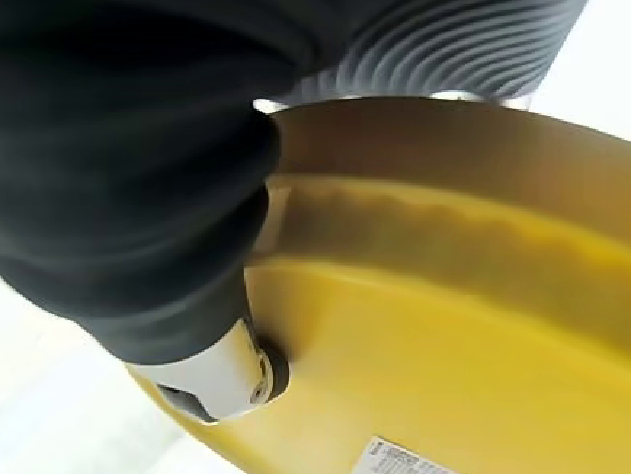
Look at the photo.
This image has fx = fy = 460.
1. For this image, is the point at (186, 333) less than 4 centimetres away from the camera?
No.
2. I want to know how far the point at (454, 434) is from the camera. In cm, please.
12.0 centimetres.
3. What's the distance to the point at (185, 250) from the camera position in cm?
6.2 centimetres.
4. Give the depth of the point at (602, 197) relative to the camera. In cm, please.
6.9 centimetres.
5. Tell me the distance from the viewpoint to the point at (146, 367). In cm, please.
7.8 centimetres.
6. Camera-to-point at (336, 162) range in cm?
8.4 centimetres.
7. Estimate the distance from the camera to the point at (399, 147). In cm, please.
8.2 centimetres.
